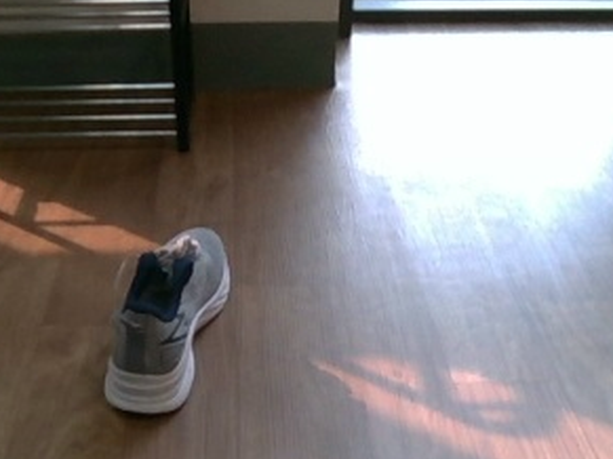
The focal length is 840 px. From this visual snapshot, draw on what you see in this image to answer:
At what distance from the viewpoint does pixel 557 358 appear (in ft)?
2.916

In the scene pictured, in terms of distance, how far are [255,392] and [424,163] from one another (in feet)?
1.802

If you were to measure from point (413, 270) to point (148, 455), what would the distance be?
0.410 meters

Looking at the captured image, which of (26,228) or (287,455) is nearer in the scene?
(287,455)

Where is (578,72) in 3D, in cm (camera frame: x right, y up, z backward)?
(49.4, 28.7, -158.4)

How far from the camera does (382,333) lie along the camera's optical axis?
2.993 feet

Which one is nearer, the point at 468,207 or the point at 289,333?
the point at 289,333

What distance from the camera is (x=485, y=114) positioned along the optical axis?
55.52 inches

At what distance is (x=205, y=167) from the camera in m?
1.220

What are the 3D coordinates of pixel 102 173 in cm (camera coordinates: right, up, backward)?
(-29.6, 8.0, -119.6)

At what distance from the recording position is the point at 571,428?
2.650ft

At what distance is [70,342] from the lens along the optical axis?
2.885ft

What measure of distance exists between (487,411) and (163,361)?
12.44 inches

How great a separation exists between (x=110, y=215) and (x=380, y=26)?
2.915ft

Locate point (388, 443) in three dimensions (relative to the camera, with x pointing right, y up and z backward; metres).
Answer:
(0.075, -0.199, -0.782)

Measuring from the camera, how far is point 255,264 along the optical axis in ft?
3.333

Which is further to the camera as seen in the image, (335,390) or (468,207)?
(468,207)

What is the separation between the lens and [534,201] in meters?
1.175

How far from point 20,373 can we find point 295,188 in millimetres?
490

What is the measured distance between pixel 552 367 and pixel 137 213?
0.550 meters

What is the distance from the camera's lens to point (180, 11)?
1258mm
